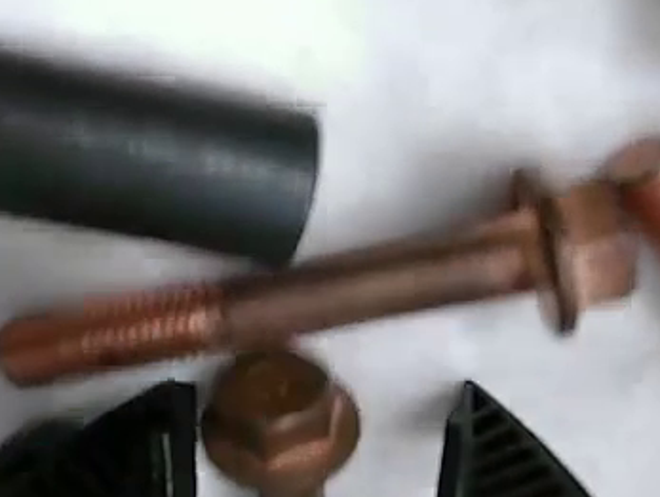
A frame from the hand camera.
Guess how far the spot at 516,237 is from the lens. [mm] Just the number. 97
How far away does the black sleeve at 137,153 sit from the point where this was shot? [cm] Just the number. 8.1
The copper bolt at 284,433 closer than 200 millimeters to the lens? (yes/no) Yes.
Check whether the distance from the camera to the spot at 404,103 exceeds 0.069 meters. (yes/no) Yes.
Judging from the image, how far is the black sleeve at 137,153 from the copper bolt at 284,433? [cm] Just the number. 4.3
